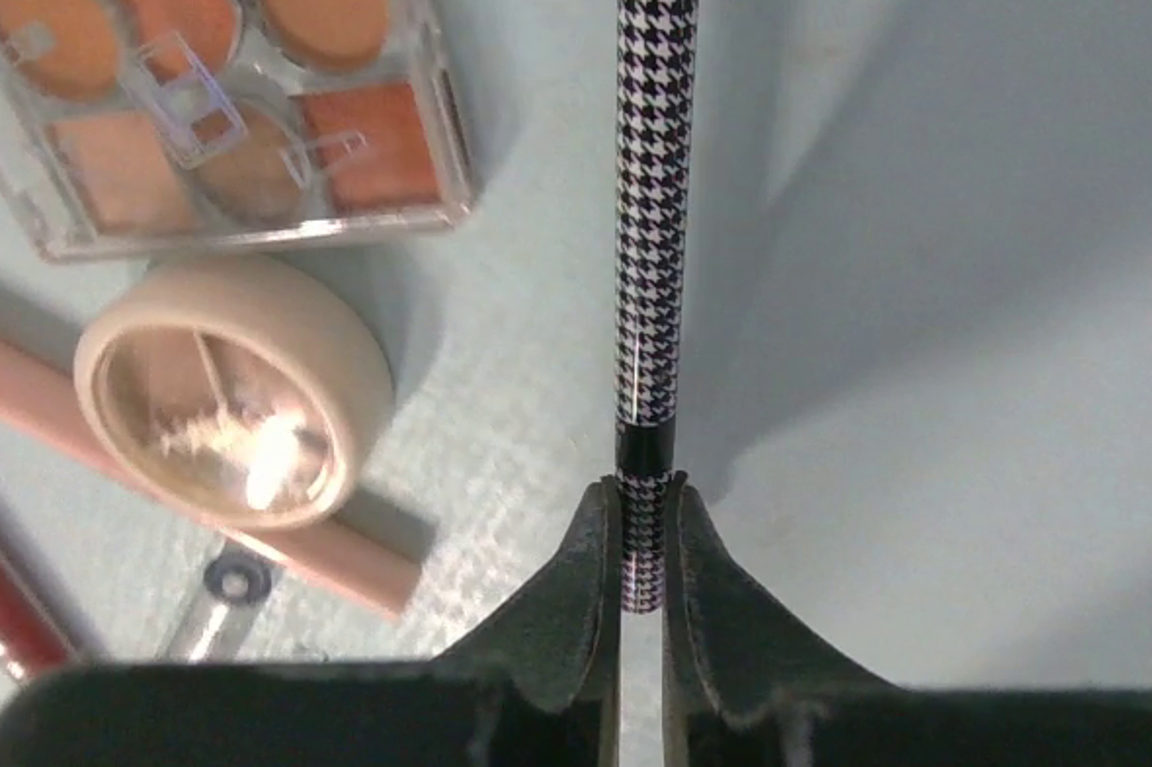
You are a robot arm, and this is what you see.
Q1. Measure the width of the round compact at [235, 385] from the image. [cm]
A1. Maybe 4.6 cm.

